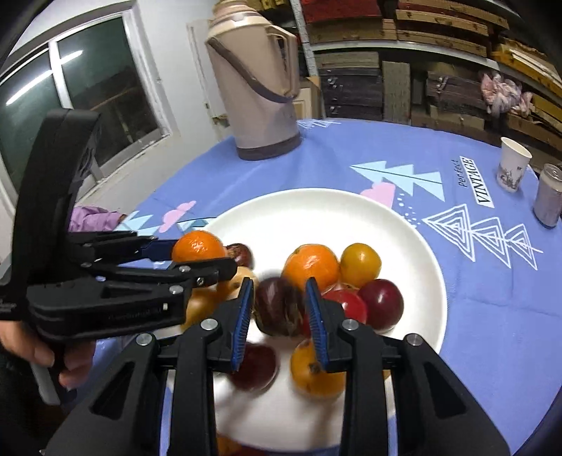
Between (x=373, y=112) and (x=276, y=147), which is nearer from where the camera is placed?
(x=276, y=147)

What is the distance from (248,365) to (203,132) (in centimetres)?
155.0

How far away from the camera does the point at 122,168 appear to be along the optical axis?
99.9cm

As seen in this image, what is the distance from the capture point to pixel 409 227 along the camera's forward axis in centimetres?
17.7

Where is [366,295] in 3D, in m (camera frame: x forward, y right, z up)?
(0.137, 0.062, -0.045)

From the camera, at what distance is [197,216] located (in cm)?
33.7

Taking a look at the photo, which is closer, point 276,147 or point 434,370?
point 434,370

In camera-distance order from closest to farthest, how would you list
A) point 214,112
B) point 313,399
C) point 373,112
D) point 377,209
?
point 313,399
point 377,209
point 373,112
point 214,112

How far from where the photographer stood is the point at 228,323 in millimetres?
82

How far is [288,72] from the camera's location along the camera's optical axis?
13.86 inches

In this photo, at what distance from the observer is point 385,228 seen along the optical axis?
0.199 metres

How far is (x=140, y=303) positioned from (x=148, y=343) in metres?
0.022

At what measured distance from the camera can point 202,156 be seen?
54.3 cm

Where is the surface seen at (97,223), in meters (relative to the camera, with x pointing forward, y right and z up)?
(0.639, -0.720, 0.029)

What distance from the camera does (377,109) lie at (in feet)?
3.456

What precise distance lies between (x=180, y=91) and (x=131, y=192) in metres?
0.731

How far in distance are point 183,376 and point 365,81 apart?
1406mm

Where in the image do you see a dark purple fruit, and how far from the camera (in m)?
(279, 307), 0.128 m
